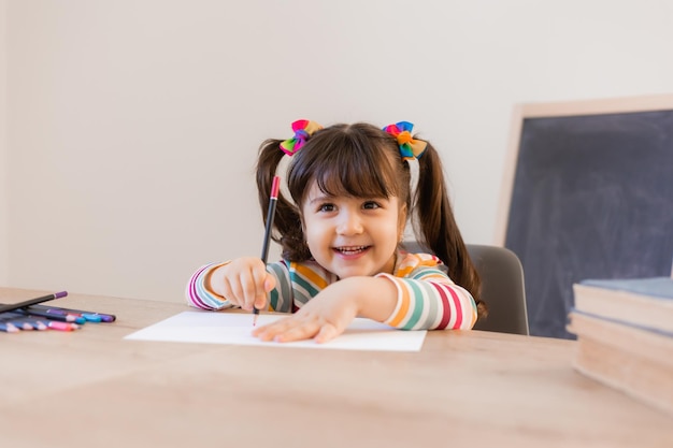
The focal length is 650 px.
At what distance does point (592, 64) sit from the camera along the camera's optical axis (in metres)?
1.87

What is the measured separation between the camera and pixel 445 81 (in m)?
2.01

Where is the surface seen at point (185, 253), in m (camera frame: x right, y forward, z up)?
(-0.54, 2.33, -0.10)

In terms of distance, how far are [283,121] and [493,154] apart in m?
0.70

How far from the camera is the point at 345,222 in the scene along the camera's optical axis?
1.11 meters

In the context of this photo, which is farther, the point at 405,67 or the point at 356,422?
the point at 405,67

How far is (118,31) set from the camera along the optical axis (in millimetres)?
2334

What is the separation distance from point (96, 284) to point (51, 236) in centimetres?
26

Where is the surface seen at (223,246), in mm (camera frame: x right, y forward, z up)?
(-399, 2285, -79)

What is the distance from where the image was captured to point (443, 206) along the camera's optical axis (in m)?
1.31

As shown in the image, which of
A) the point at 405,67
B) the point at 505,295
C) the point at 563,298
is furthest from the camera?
the point at 405,67

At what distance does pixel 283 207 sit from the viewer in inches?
54.7

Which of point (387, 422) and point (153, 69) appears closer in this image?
point (387, 422)

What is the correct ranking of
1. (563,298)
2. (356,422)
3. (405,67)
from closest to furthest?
1. (356,422)
2. (563,298)
3. (405,67)

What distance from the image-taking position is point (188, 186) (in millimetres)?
2301

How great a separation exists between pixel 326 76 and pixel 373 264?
3.73ft

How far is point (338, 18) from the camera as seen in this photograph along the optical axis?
6.95 feet

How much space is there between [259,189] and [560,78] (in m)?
1.06

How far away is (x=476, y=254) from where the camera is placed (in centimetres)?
132

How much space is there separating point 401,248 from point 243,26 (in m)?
1.20

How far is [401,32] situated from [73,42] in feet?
4.02

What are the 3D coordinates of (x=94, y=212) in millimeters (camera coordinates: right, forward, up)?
(-903, 2422, 44)

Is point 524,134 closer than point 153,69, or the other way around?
point 524,134
